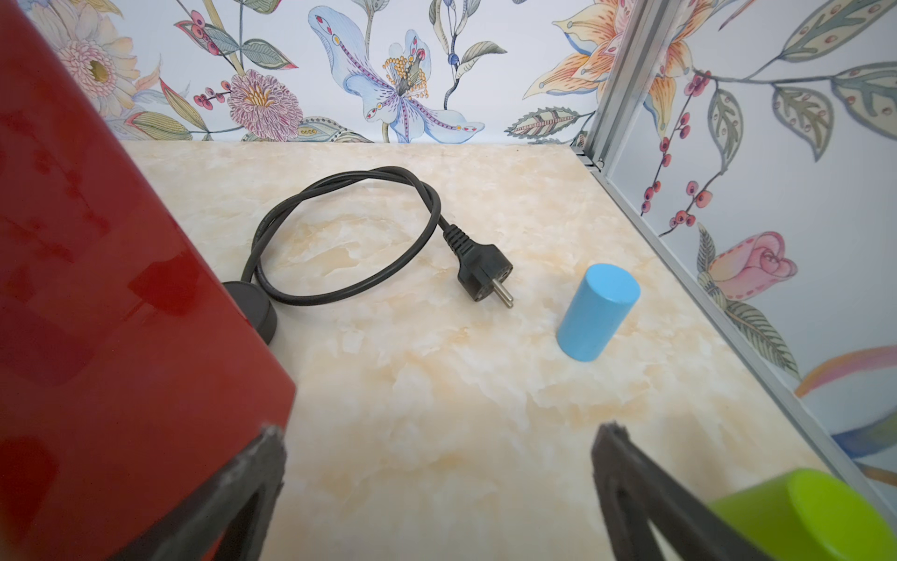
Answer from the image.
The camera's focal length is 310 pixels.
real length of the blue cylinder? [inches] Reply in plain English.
At its longest, the blue cylinder measures roughly 2.4 inches.
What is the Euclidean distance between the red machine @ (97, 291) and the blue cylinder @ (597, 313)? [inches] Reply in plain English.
The blue cylinder lies at a distance from the red machine of about 8.2 inches.
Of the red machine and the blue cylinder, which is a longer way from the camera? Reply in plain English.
In this photo, of the red machine and the blue cylinder, the more distant one is the blue cylinder.
